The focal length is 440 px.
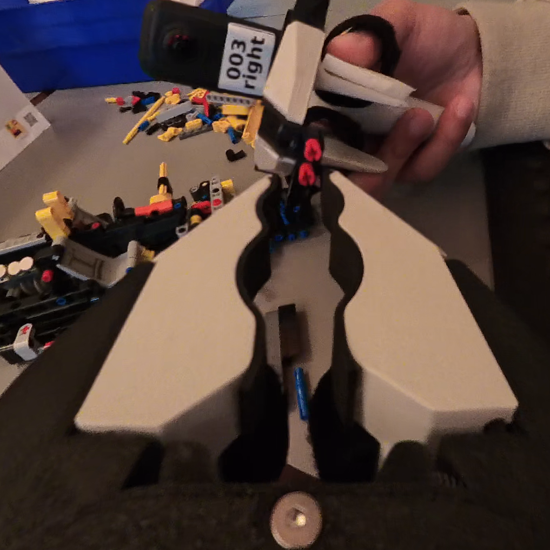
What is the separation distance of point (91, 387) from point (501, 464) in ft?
0.20

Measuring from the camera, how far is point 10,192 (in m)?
0.40

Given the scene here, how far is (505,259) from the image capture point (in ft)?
0.72

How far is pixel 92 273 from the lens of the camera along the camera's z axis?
0.876ft

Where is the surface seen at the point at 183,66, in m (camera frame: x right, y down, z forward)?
(-0.053, -0.126, 0.249)

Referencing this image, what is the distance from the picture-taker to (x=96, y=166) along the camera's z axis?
397 mm

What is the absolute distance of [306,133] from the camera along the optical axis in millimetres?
135

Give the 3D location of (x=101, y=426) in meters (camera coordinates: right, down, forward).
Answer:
(-0.025, 0.021, 0.069)

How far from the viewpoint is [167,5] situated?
22.9 centimetres

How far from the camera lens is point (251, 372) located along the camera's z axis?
7.4cm

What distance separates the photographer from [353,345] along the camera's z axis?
0.08 meters

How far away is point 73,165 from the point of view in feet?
1.33

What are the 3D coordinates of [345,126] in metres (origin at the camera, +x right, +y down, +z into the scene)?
(0.035, -0.074, 0.201)
